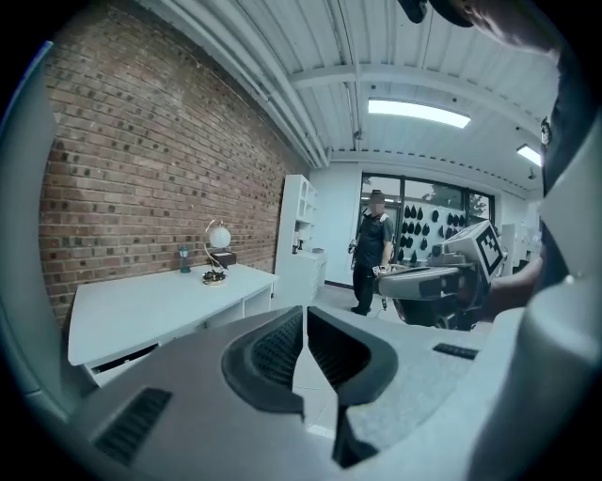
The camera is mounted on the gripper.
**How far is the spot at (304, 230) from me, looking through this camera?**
2518 mm

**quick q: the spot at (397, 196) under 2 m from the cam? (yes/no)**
no

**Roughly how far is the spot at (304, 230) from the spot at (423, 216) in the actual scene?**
2586 mm

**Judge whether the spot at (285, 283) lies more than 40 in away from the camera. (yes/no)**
yes

